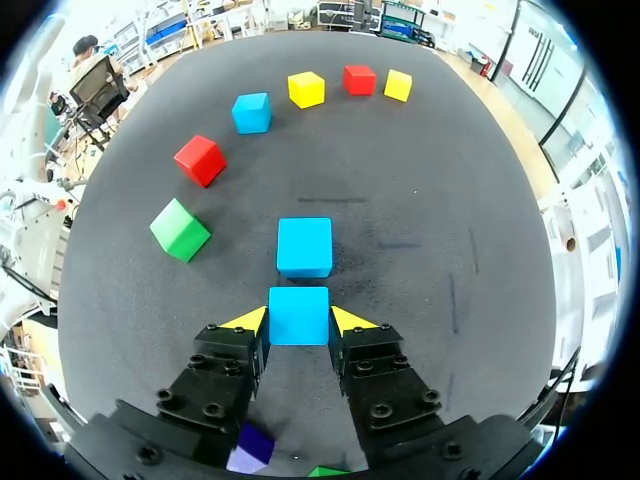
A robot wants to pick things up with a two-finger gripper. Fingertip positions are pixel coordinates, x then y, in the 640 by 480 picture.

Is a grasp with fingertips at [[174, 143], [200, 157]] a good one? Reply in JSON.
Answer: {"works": false, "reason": "finger_hits_object"}

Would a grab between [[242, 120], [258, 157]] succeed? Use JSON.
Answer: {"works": false, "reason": "misses"}

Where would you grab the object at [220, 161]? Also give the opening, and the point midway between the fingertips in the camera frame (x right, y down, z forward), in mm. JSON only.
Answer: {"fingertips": [[186, 201], [235, 143]], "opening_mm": 69, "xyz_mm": [-83, -54, 165]}

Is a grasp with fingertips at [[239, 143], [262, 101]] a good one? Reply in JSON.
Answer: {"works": true}

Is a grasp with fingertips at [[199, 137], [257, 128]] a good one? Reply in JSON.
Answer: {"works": false, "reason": "finger_hits_object"}

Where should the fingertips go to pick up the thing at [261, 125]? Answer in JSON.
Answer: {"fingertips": [[231, 122], [280, 117]]}

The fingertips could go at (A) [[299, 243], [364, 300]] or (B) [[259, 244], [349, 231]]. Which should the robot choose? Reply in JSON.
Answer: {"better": "B", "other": "finger_hits_object"}

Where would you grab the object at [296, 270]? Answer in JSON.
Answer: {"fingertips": [[265, 254], [345, 254]]}

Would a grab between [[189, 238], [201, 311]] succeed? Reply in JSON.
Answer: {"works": false, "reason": "finger_hits_object"}

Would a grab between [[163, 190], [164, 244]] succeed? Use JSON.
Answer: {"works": false, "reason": "finger_hits_object"}

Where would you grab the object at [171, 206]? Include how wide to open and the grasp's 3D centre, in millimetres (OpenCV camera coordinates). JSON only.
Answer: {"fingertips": [[164, 261], [214, 214]], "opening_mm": 56, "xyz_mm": [-90, 4, 143]}

